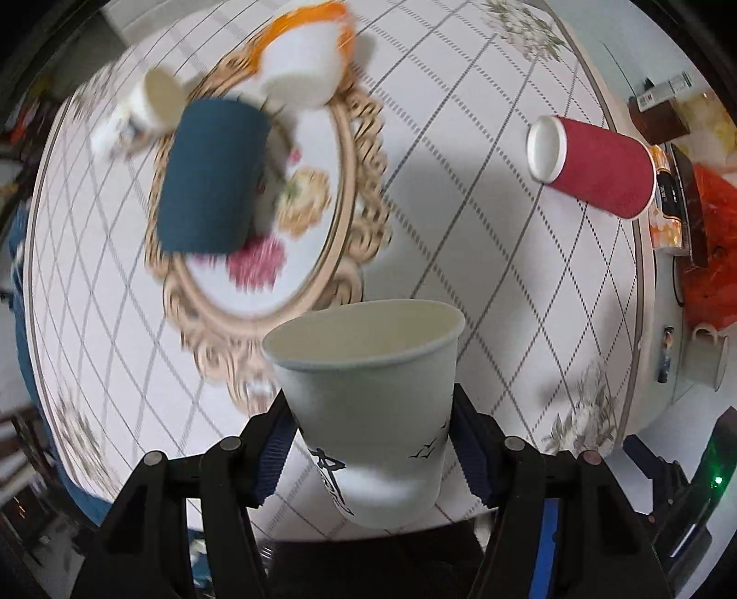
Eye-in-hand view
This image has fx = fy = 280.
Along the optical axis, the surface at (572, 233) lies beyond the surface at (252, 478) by 171 mm.
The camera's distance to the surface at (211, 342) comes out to 224 mm.
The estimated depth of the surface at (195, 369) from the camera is 226 mm.
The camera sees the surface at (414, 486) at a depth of 94 mm.
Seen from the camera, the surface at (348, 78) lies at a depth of 203 mm.
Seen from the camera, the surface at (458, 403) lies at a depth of 99 mm.
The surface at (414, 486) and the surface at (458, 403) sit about 37 mm from each other.
